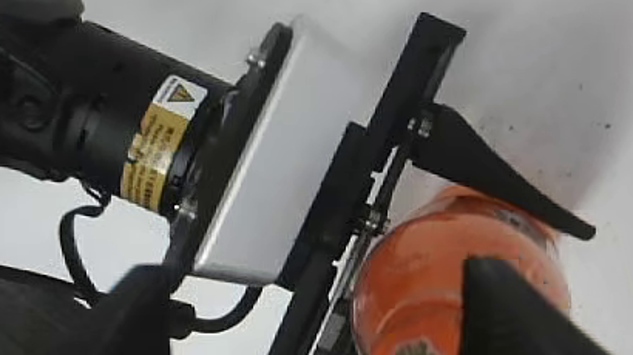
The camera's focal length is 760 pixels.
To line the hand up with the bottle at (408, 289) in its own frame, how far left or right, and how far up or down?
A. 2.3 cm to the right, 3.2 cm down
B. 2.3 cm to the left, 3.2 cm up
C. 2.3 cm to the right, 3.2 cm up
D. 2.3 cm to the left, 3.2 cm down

A.

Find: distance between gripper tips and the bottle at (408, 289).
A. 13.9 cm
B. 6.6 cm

B.

